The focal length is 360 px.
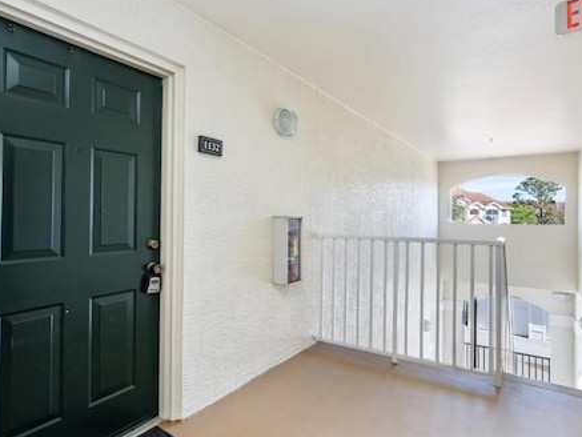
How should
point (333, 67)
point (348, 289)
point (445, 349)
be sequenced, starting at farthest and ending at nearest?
point (445, 349), point (348, 289), point (333, 67)

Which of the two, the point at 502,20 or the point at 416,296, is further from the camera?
the point at 416,296

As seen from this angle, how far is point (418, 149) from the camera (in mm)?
5515

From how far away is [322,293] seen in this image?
304cm

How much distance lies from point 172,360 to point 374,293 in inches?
102

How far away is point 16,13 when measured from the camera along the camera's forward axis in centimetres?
134

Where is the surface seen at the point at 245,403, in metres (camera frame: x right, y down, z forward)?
(-0.25, 1.05, 2.09)

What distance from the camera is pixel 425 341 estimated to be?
20.2 feet

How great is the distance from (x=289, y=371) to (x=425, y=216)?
14.9 ft

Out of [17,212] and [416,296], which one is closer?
[17,212]

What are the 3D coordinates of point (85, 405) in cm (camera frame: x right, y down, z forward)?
(-89, 81, 165)

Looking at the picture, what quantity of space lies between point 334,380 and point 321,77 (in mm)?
2168

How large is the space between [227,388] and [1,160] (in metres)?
1.62

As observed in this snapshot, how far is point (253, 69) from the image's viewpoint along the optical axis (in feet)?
7.51

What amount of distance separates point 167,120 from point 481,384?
2.43 m

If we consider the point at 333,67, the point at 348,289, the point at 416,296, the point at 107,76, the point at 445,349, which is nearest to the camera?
the point at 107,76

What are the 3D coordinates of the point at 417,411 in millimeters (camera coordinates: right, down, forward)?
(699, 1050, 1957)

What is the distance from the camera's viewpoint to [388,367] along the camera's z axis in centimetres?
252

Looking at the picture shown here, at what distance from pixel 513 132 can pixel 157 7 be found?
4.15 meters

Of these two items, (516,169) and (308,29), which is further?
(516,169)

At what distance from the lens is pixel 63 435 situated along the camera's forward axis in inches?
61.7

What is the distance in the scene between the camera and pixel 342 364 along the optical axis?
258 cm

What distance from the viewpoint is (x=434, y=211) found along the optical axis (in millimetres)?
6724
